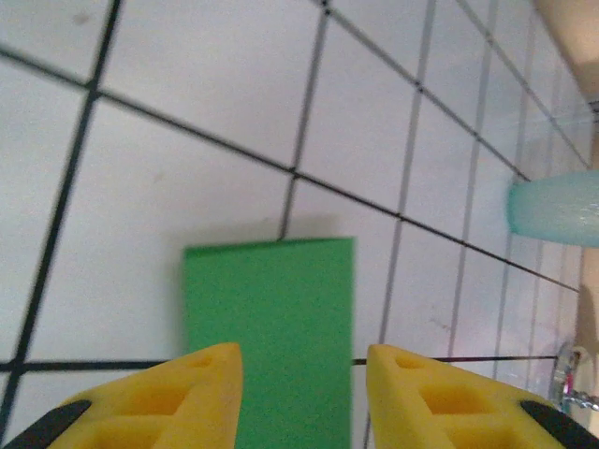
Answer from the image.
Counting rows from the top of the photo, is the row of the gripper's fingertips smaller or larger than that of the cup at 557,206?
The row number is larger for the gripper's fingertips.
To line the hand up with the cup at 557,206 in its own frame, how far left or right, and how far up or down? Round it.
The in-plane displacement from the gripper axis to the cup at 557,206 amounts to 24 cm to the right and 6 cm down.
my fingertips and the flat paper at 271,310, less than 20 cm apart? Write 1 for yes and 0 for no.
1
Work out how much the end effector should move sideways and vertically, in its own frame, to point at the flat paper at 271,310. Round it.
The gripper should go 1 cm to the left and 4 cm down.
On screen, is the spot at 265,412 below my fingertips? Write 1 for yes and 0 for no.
1.
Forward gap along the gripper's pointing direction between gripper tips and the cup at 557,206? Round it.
The cup at 557,206: 25 cm.
